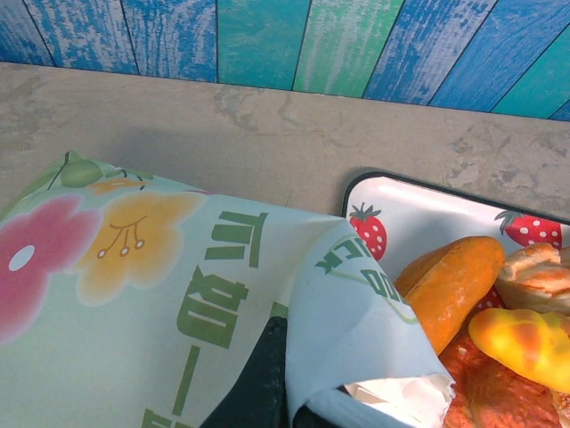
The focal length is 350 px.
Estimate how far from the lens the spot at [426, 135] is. 17.0 inches.
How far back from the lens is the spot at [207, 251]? 5.4 inches.
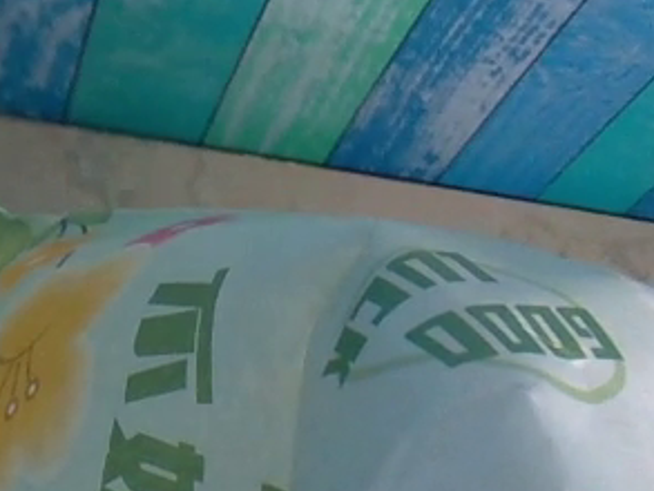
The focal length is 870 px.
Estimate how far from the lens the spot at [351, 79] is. 22.7 inches.
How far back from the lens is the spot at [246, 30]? 20.8 inches.
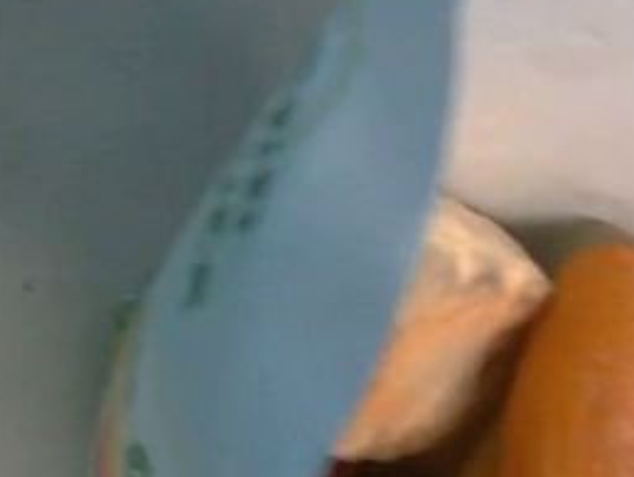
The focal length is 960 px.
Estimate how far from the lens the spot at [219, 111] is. 14.2 inches.
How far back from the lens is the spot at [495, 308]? 8.4 inches.
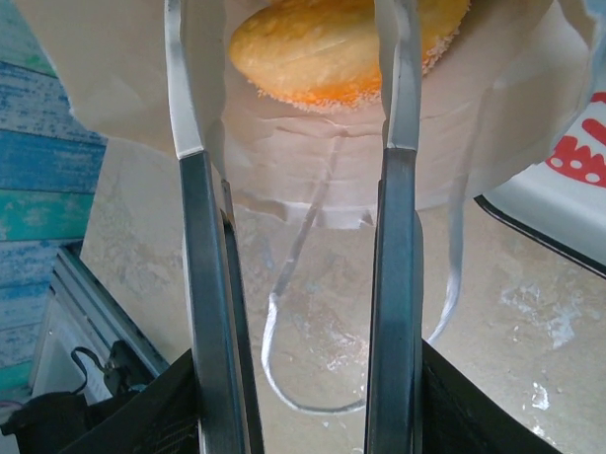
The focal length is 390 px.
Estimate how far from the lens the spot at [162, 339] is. 17.6 inches.
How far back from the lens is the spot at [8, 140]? 19.4 inches.
